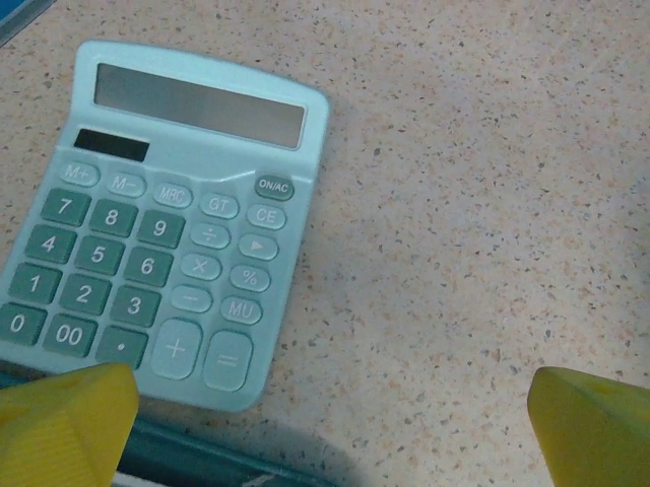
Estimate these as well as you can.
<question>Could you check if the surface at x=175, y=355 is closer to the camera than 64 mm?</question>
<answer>no</answer>
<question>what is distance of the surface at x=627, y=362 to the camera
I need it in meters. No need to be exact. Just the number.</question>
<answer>0.19</answer>
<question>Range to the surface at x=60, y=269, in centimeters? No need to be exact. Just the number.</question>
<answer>17</answer>
